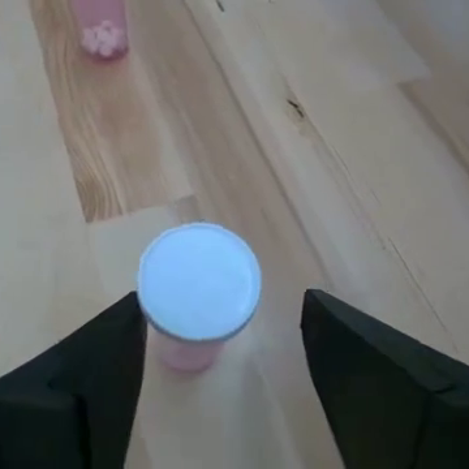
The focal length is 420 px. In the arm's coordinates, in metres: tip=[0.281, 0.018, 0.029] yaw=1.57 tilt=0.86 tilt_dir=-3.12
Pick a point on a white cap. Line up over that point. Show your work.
White cap: at (199, 275)
Where the gripper would land: (227, 309)
Error right in the picture ≈ -0.007 m
Error up in the picture ≈ 0.002 m
Picture right, in the arm's axes = (cos(yaw), sin(yaw)) = (cos(1.57), sin(1.57)) = (0.001, 1.000)
Picture up, in the arm's axes = (-sin(yaw), cos(yaw)) = (-1.000, 0.001)
Move = error right × picture right + error up × picture up = -0.007 × (0.001, 1.000) + 0.002 × (-1.000, 0.001) = (-0.002, -0.007) m
Goal = tip + move = (0.281, 0.018) + (-0.002, -0.007) = (0.279, 0.011) m
Length of the move = √((-0.002)² + (-0.007)²) = 0.007 m
Lined up to begin with (within 0.02 m)? 0.007 < 0.02, so yes
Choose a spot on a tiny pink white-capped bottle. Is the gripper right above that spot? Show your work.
Tiny pink white-capped bottle: at (104, 34)
Where the gripper would land: (227, 309)
Error right in the picture ≈ -0.050 m
Error up in the picture ≈ 0.144 m
Picture right, in the arm's axes = (cos(yaw), sin(yaw)) = (cos(1.57), sin(1.57)) = (0.001, 1.000)
Picture up, in the arm's axes = (-sin(yaw), cos(yaw)) = (-1.000, 0.001)
Move = error right × picture right + error up × picture up = -0.050 × (0.001, 1.000) + 0.144 × (-1.000, 0.001) = (-0.144, -0.050) m
Goal = tip + move = (0.281, 0.018) + (-0.144, -0.050) = (0.137, -0.032) m
Length of the move = √((-0.144)² + (-0.050)²) = 0.152 m
Lined up (within 0.02 m)? 0.152 ≥ 0.02, so no
